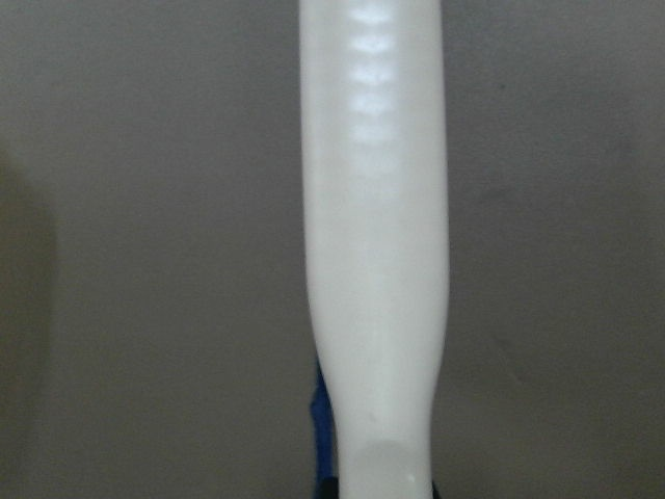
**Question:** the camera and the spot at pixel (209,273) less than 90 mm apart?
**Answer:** no

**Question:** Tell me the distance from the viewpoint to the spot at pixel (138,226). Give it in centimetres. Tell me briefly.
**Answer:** The spot at pixel (138,226) sits 21 cm from the camera.

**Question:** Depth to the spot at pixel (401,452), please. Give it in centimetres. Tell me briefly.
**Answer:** The distance between the lens and the spot at pixel (401,452) is 12 cm.

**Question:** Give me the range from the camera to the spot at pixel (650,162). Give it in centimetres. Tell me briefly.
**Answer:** The spot at pixel (650,162) has a depth from the camera of 18 cm.

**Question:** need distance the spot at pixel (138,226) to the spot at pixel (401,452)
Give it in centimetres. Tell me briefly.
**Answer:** From the spot at pixel (138,226) to the spot at pixel (401,452) it is 15 cm.

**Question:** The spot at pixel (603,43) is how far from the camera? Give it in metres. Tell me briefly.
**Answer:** From the viewpoint of this photo, the spot at pixel (603,43) is 0.18 m away.

